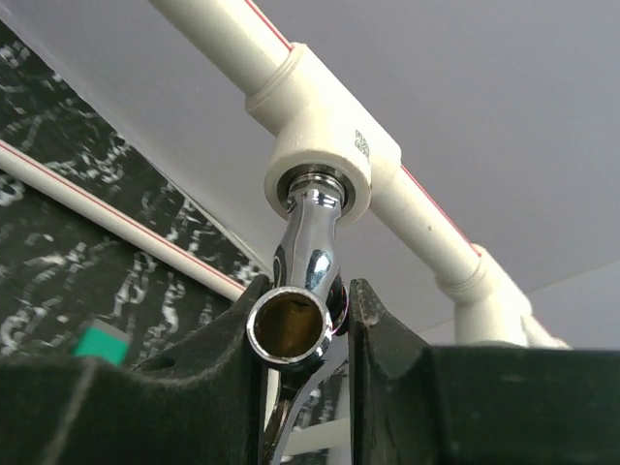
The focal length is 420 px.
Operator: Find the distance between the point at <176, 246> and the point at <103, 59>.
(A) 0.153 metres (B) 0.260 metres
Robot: (B) 0.260 metres
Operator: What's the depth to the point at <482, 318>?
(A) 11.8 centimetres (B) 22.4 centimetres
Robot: (B) 22.4 centimetres
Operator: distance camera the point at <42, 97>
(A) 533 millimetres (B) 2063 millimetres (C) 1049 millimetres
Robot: (A) 533 millimetres
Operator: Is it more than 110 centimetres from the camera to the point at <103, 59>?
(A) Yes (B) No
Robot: (B) No
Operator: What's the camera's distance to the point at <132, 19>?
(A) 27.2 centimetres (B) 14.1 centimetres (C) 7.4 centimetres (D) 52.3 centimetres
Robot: (D) 52.3 centimetres
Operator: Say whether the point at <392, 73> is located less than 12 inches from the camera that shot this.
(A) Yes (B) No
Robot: (B) No
